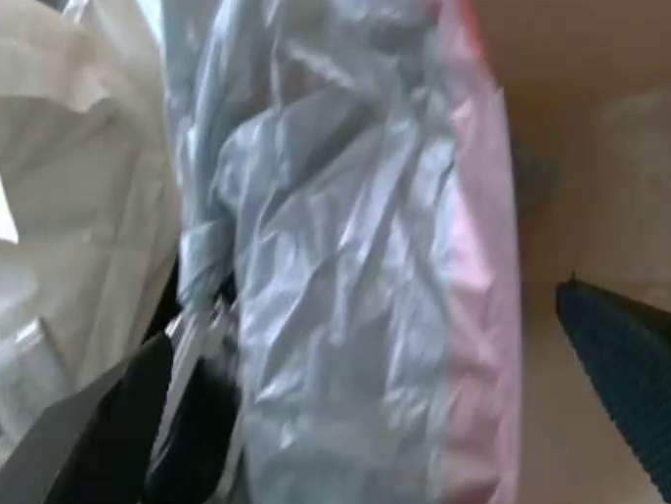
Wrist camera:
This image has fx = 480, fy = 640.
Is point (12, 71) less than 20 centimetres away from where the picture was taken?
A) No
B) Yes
A) No
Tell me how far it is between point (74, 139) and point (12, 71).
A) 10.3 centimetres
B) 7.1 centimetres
B) 7.1 centimetres
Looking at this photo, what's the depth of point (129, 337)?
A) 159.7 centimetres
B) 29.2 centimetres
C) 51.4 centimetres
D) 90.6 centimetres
C) 51.4 centimetres
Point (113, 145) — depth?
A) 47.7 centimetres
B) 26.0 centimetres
A) 47.7 centimetres
